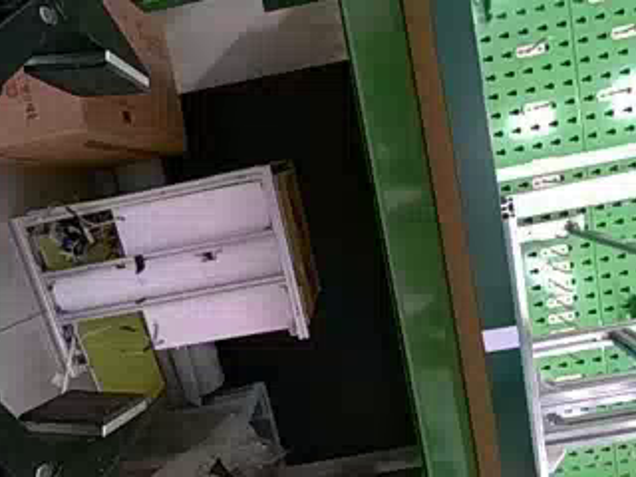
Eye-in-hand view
How far into the scene is the surface at (122, 251), counting from the camera (centimeters)? Round it. Return JSON.
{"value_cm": 95}
From the camera, how far is the surface at (207, 120) (centimeters)? Round it. Return JSON.
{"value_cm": 127}
Quick check: how far is the surface at (533, 76) from the surface at (485, 28) (centimeters)? Round it. Return JSON.
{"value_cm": 18}
Of the two, the surface at (533, 76) and the surface at (279, 384), which is closest to the camera? Return JSON.
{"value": "surface at (533, 76)"}
Checking: how far is the surface at (261, 114) from my camera right now (centimeters)? Round it. Return JSON.
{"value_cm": 125}
